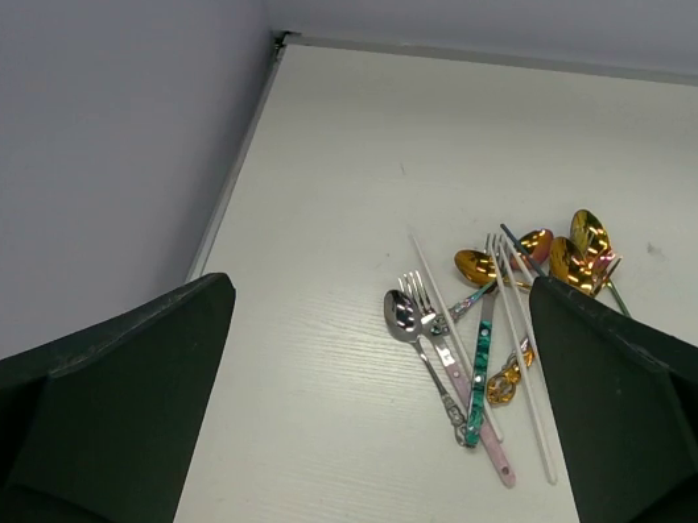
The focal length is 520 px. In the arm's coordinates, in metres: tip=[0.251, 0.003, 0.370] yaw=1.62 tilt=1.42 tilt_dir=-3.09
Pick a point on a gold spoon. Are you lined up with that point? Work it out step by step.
Gold spoon: at (587, 232)
Where the gripper would land, going straight down: (399, 453)
Offset right in the picture ≈ 0.192 m
Offset up in the picture ≈ 0.207 m
Picture right, in the arm's axes = (cos(yaw), sin(yaw)) = (cos(1.62), sin(1.62)) = (-0.049, 0.999)
Picture up, in the arm's axes = (-sin(yaw), cos(yaw)) = (-0.999, -0.049)
Move = offset right × picture right + offset up × picture up = 0.192 × (-0.049, 0.999) + 0.207 × (-0.999, -0.049) = (-0.216, 0.182) m
Goal = tip + move = (0.251, 0.003) + (-0.216, 0.182) = (0.035, 0.185) m
Distance to move = √((-0.216)² + 0.182²) = 0.282 m
Lined up (within 0.02 m)? 0.282 ≥ 0.02, so no
